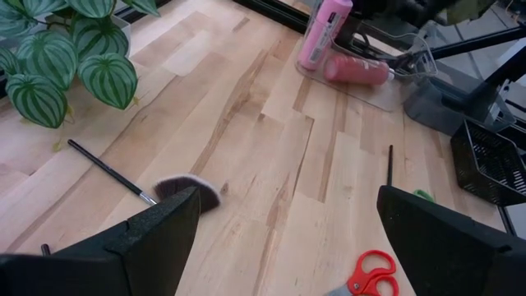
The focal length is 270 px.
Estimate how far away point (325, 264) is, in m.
0.303
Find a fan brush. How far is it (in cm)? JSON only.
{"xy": [207, 197], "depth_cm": 29.5}
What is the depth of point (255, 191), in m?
0.332
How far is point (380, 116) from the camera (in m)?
0.525
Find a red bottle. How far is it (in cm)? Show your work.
Location: (354, 70)
Edges: (357, 84), (360, 59)
Apparent size = sqrt((360 - 357)^2 + (84 - 59)^2) = 25 px
Real size: about 5.1 cm
Depth = focal length * real size / apparent size = 270 * 5.1 / 25 = 55.1 cm
